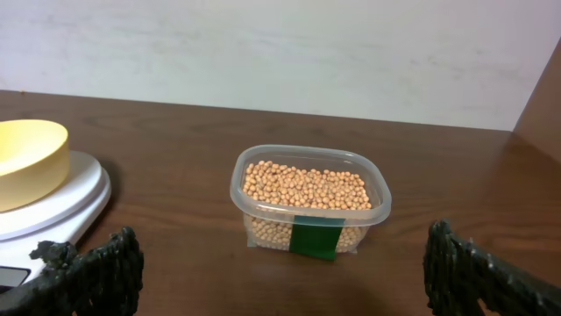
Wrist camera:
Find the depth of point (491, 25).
Point (491, 25) sits about 53.2 centimetres away.

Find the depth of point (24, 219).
Point (24, 219) sits about 25.4 centimetres away.

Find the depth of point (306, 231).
Point (306, 231) sits about 26.6 centimetres away.

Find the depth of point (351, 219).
Point (351, 219) sits about 25.2 centimetres away.

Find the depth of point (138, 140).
Point (138, 140) sits about 47.5 centimetres away.

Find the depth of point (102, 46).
Point (102, 46) sits about 53.1 centimetres away.

